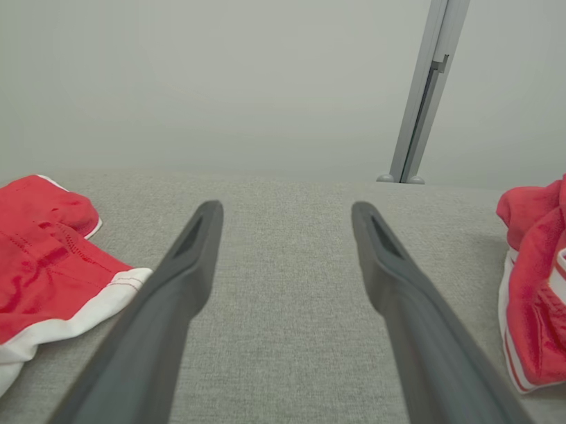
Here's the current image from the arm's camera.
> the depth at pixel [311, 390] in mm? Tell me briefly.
Pixel [311, 390] has a depth from the camera of 200 mm.
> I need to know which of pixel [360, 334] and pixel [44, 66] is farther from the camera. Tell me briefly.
Comparing pixel [360, 334] with pixel [44, 66], the object at greater depth is pixel [44, 66].
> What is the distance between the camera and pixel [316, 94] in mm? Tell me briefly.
Pixel [316, 94] has a depth from the camera of 654 mm.
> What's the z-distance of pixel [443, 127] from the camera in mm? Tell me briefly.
In camera coordinates, pixel [443, 127] has a depth of 688 mm.
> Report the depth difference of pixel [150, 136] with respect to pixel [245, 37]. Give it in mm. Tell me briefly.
The front-to-back separation from pixel [245, 37] back to pixel [150, 136] is 110 mm.
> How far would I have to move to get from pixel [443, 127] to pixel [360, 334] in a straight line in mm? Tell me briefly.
Measured in 3D, the distance from pixel [443, 127] to pixel [360, 334] is 600 mm.
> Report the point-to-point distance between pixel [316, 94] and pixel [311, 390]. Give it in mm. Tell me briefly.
The 3D distance between pixel [316, 94] and pixel [311, 390] comes to 566 mm.
